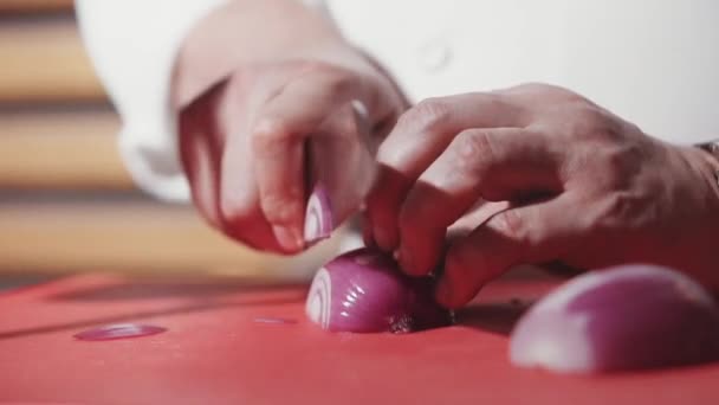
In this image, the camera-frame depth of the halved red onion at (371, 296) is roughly 27.3 inches.
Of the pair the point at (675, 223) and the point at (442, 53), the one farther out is the point at (442, 53).
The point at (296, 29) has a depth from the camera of 37.3 inches.
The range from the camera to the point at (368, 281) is 27.5 inches.
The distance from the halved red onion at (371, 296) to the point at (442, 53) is 10.1 inches.
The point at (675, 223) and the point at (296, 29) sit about 12.1 inches from each other.
